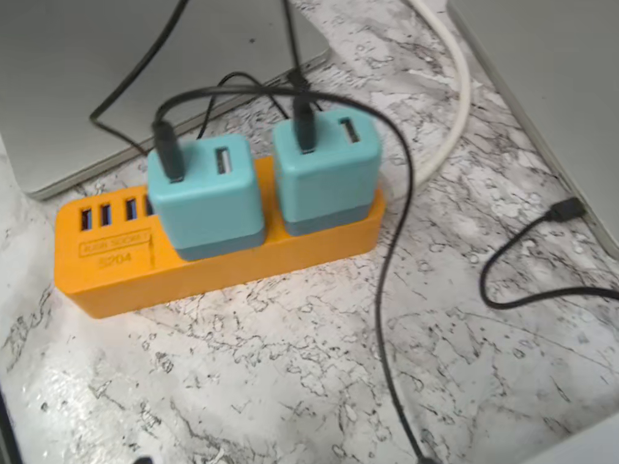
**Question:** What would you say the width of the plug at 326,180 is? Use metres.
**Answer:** 0.042 metres.

